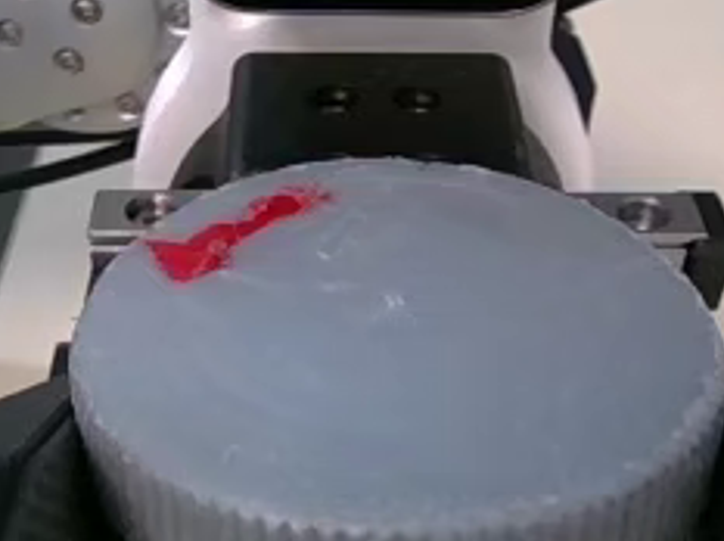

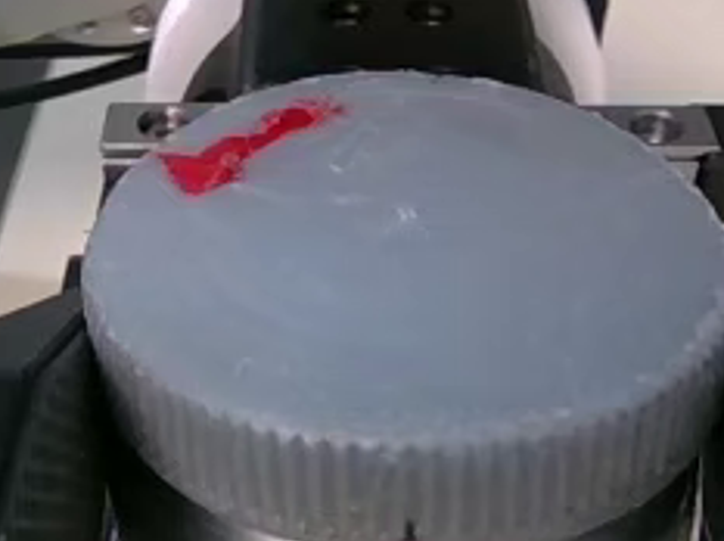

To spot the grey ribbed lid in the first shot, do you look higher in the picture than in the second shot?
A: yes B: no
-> B
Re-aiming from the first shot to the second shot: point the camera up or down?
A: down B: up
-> A
